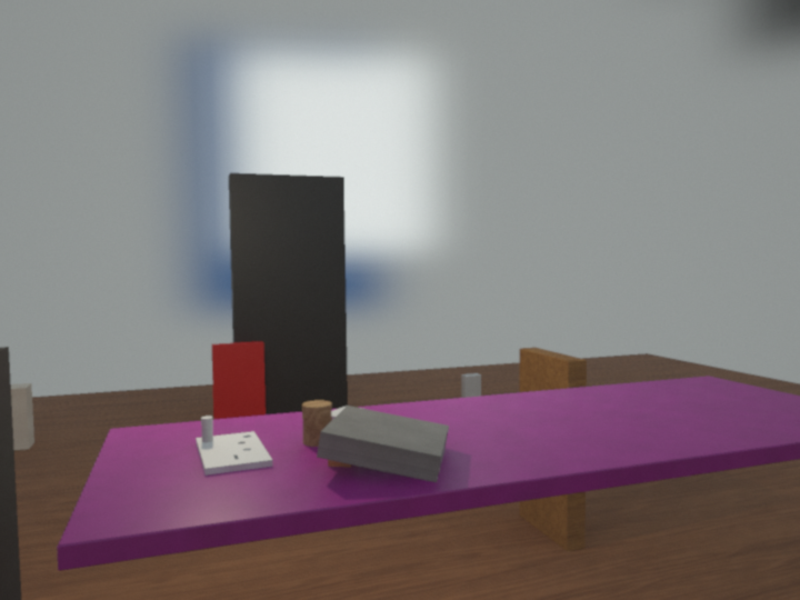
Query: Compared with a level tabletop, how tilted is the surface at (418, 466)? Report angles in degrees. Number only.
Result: 90
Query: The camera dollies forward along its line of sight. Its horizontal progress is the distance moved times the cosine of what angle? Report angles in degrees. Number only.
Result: 4
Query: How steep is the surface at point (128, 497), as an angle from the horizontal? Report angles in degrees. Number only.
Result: 0
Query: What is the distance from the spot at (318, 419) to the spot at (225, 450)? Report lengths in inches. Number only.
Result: 6.1
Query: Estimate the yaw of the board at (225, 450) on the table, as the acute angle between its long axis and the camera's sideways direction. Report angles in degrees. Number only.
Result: 68
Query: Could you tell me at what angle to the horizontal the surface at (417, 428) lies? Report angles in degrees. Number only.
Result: 10
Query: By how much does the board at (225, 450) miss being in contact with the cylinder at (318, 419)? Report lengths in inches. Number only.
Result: 2.7
